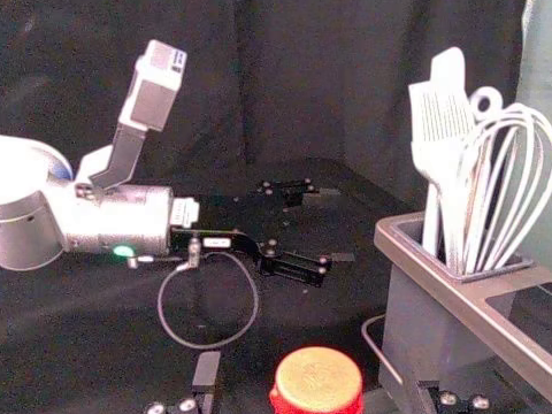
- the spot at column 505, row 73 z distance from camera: 775 millimetres
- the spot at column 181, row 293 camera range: 474 millimetres
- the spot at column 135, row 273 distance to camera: 509 millimetres
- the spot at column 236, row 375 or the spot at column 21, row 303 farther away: the spot at column 21, row 303
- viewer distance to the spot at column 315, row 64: 788 millimetres
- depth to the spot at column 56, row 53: 674 millimetres
